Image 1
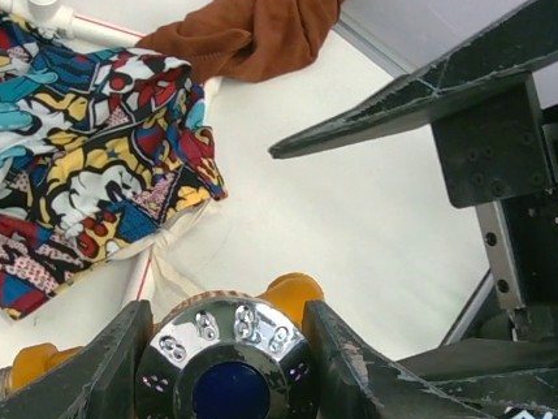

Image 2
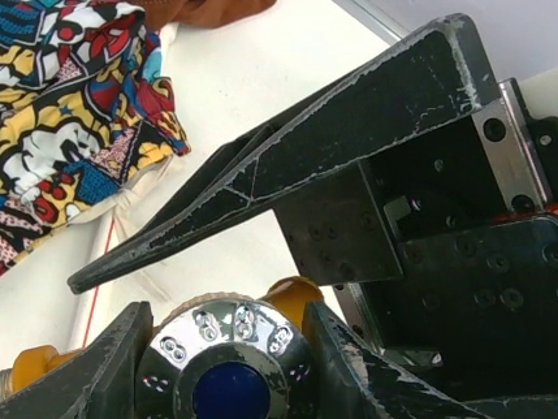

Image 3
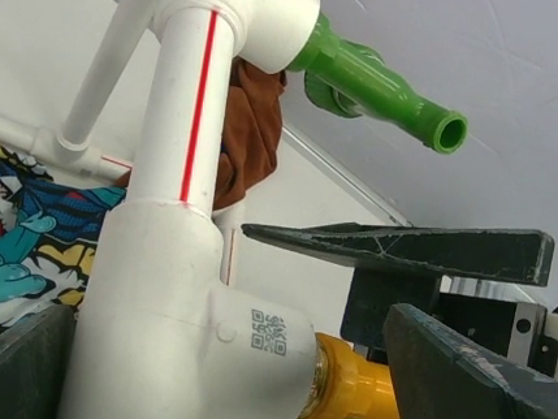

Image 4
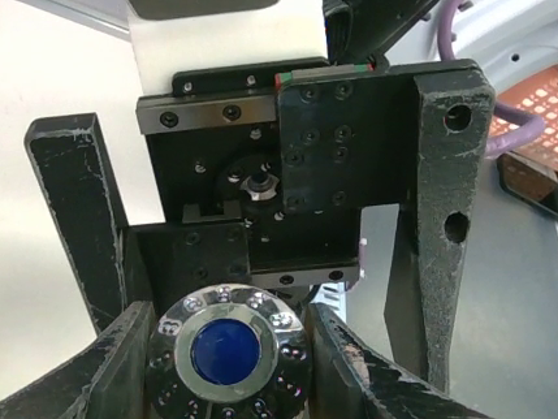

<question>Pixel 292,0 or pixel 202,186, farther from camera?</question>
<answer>pixel 202,186</answer>
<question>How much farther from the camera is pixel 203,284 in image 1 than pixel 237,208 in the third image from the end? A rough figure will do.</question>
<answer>39 centimeters</answer>
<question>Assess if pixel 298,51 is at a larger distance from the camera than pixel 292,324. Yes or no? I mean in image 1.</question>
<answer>yes</answer>
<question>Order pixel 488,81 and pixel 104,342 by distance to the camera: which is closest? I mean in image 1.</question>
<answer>pixel 104,342</answer>
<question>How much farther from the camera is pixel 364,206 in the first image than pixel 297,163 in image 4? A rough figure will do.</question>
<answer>44 centimeters</answer>
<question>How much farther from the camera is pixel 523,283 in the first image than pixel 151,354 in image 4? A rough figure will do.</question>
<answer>11 centimeters</answer>
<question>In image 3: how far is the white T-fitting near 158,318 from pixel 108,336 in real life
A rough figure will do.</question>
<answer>about 1 centimeter</answer>
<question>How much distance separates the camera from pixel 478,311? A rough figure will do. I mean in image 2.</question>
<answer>about 16 centimeters</answer>
